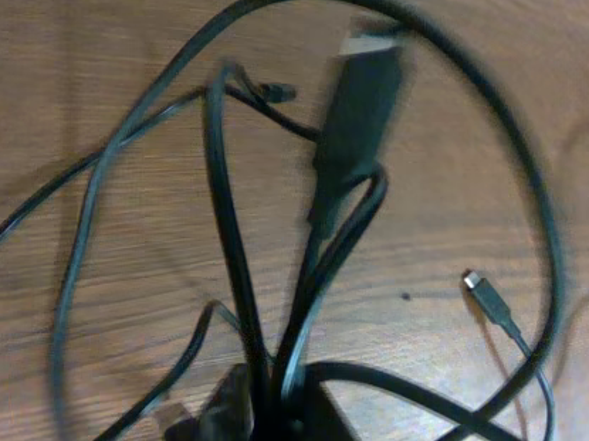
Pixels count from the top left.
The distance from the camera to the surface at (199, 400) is 180mm.
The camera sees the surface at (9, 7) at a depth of 156mm.
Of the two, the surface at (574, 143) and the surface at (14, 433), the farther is the surface at (574, 143).
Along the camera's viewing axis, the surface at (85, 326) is 162mm out.
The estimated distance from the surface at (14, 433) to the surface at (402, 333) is 167mm.
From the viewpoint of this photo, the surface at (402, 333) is 228mm away.
